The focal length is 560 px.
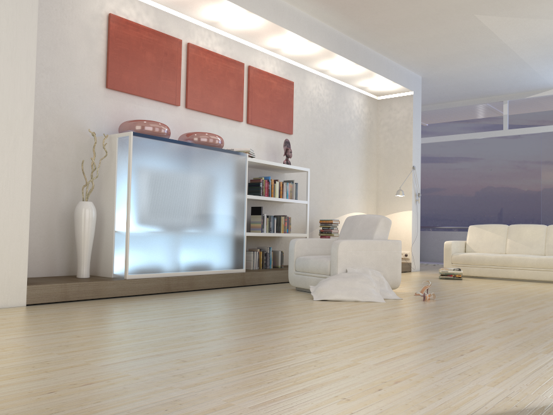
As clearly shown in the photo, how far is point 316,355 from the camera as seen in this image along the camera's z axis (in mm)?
2856

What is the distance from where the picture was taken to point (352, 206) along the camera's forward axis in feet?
32.0

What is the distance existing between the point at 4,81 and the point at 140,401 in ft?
10.8

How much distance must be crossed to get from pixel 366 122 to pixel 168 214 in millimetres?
5548

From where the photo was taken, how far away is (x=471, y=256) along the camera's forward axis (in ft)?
28.5

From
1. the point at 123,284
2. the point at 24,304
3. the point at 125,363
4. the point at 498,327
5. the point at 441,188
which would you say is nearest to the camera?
the point at 125,363

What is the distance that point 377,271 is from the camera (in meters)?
5.76

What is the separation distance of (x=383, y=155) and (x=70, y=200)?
6.38m

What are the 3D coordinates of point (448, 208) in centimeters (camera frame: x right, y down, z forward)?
(503, 3, 1642)

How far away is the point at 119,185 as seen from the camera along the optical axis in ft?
17.6

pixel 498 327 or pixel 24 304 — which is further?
pixel 24 304

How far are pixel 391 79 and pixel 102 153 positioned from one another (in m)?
5.55

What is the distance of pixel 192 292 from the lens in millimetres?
5744

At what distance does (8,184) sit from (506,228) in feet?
24.6

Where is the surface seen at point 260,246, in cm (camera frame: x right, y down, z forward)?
(-21, 53, 747)

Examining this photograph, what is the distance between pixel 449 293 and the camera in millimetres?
6202

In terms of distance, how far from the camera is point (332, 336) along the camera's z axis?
3.40m

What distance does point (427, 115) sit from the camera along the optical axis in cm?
1327

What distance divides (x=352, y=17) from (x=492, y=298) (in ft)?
13.6

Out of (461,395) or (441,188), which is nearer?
(461,395)

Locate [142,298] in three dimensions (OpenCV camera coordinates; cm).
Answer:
(-124, 84, 516)

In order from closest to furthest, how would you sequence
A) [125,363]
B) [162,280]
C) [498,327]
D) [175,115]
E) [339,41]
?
[125,363] < [498,327] < [162,280] < [175,115] < [339,41]

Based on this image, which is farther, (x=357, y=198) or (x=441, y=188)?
(x=441, y=188)
